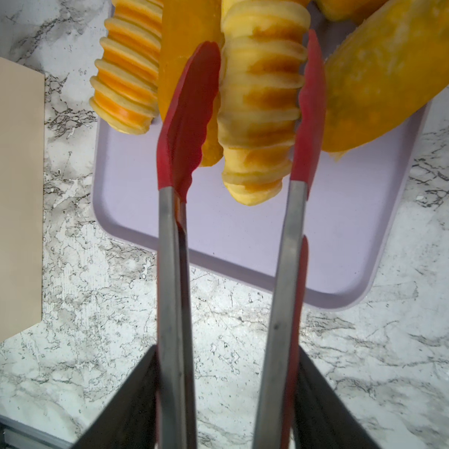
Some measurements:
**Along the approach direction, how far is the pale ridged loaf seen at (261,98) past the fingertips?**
About 9.8cm

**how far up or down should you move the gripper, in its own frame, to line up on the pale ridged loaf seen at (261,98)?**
Up: 8.1cm

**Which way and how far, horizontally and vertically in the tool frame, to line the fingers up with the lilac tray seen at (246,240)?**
Right: 1.6cm and down: 3.1cm

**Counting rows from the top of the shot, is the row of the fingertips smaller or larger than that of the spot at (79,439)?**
Smaller

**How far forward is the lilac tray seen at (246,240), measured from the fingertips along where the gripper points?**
About 13.4cm

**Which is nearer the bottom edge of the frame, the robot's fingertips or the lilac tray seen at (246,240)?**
The robot's fingertips

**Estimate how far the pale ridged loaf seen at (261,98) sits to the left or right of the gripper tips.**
Right: 1.8cm

